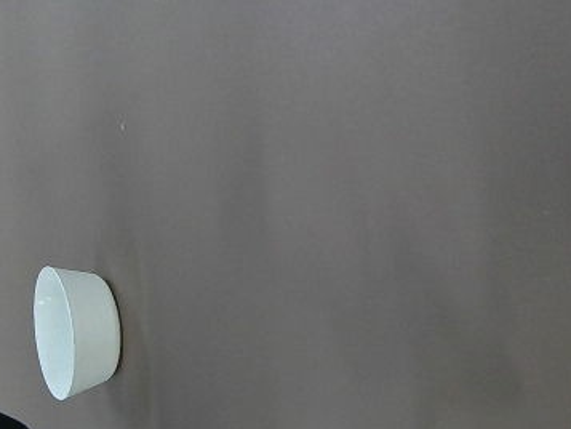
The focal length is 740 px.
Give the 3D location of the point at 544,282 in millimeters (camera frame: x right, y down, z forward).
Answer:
(94, 25, 265)

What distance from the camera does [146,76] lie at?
56.6 centimetres

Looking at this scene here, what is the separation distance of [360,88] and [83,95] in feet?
1.335

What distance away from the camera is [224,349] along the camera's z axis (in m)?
0.479

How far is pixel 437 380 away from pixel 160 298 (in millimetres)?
297

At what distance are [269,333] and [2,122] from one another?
2.187ft

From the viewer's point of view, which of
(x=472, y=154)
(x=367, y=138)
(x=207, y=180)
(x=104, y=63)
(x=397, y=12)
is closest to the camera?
(x=472, y=154)

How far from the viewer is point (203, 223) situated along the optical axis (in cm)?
49.7

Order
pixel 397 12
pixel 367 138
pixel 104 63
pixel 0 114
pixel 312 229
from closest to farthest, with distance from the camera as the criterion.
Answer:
pixel 397 12
pixel 367 138
pixel 312 229
pixel 104 63
pixel 0 114

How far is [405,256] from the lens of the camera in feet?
1.079

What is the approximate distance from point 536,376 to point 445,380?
1.90 inches

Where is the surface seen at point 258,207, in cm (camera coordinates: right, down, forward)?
(-1.6, -0.4, 43.6)

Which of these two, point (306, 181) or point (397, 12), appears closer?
point (397, 12)

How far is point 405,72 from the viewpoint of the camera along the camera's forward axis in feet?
1.067

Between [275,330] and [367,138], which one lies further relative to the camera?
[275,330]

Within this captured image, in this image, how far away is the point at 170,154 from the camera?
53.7 centimetres

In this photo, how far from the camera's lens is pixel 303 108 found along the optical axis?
393 millimetres

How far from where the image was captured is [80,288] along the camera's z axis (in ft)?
2.080

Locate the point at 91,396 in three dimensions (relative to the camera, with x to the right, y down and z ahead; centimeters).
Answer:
(-19.0, 17.8, 72.1)

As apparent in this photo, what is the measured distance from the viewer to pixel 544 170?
0.868ft

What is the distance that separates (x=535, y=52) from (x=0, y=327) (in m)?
0.948

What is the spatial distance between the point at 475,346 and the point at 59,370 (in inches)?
18.73

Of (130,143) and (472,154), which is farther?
(130,143)
